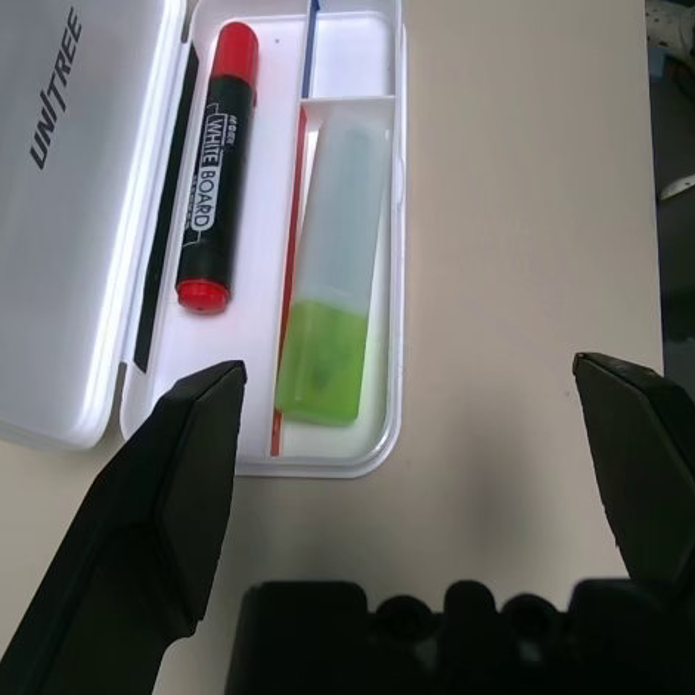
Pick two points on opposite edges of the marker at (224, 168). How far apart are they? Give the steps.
True size ~ 1.6 cm
Edge pixels: (196, 165), (243, 170)
Size in pixels = sqrt((243 - 196)**2 + (170 - 165)**2) = 47 px
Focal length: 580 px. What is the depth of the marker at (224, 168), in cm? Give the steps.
Distance = focal length * true size / size in pixels = 580 * 1.6 / 47 = 19.7 cm
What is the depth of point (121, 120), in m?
0.20
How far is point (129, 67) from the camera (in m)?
0.20
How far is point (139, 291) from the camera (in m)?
0.19
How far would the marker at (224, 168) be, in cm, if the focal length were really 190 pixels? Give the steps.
Distance = focal length * true size / size in pixels = 190 * 1.6 / 47 = 6.5 cm
